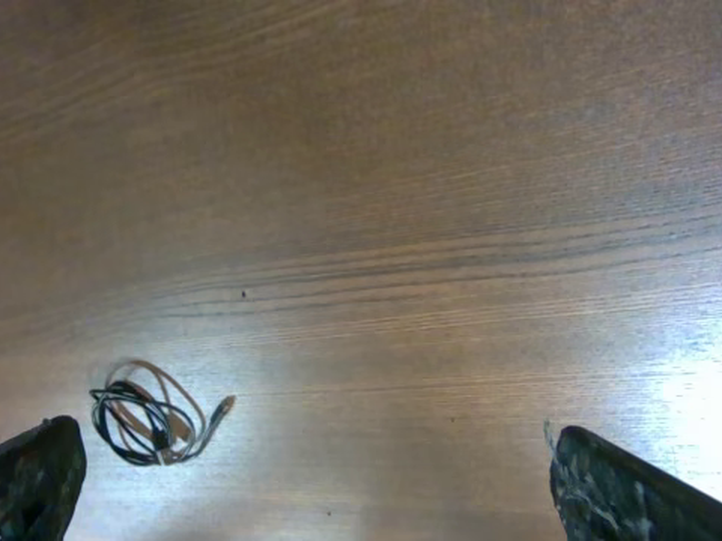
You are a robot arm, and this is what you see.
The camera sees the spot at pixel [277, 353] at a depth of 36.7cm.
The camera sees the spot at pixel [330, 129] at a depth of 30.4cm.
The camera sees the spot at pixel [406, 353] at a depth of 34.2cm.
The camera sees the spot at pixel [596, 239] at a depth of 29.1cm.
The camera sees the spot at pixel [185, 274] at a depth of 36.3cm.
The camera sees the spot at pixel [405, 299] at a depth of 32.9cm.
